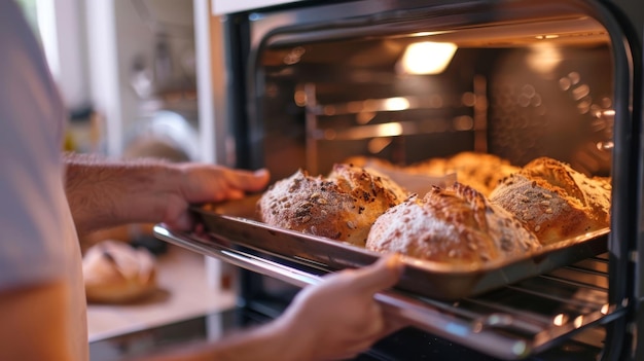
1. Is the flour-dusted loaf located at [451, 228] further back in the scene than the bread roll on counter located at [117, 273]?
no
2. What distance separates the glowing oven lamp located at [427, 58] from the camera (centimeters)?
152.4 centimeters
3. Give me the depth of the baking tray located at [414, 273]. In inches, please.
39.2 inches
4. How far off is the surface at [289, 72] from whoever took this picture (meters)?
1.543 meters
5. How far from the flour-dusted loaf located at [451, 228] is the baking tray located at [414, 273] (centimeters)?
6.7 centimeters
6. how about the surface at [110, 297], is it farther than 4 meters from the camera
no
